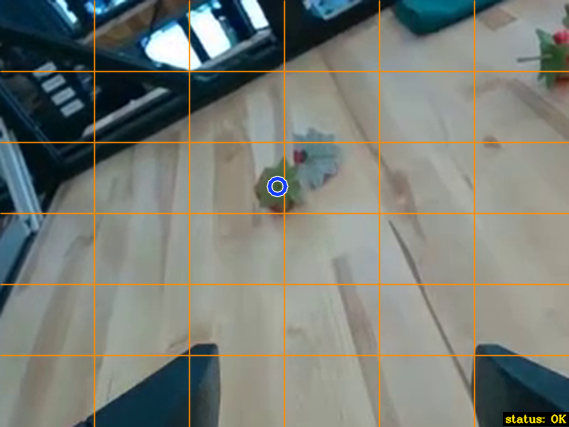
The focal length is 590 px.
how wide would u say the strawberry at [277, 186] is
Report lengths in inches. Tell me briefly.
Around 1.3 inches, I'd say.
